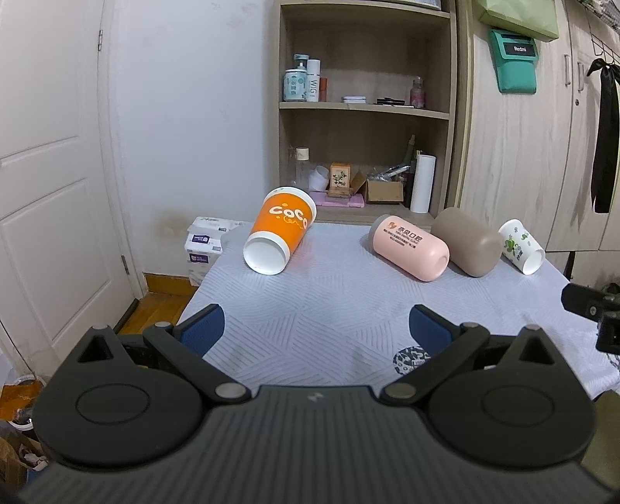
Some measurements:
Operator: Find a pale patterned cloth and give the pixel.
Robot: (x=329, y=310)
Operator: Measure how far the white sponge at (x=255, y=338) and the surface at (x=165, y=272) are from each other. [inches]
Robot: I can't answer that: there isn't a white sponge in the photo.
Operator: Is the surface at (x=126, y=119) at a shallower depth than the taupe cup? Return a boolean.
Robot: False
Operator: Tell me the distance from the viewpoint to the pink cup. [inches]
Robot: ~14.5 in.
